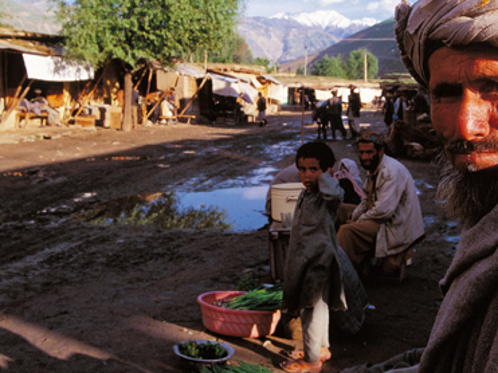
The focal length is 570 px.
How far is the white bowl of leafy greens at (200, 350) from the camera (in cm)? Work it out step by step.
Opposite edges: (178, 348), (227, 351)
Actual size ≈ 33.0 cm
Apparent size = √((227 − 178)² + (351 − 348)²) = 49 px
Distance = focal length × actual size / apparent size = 570 × 33.0 / 49 = 383.9 cm
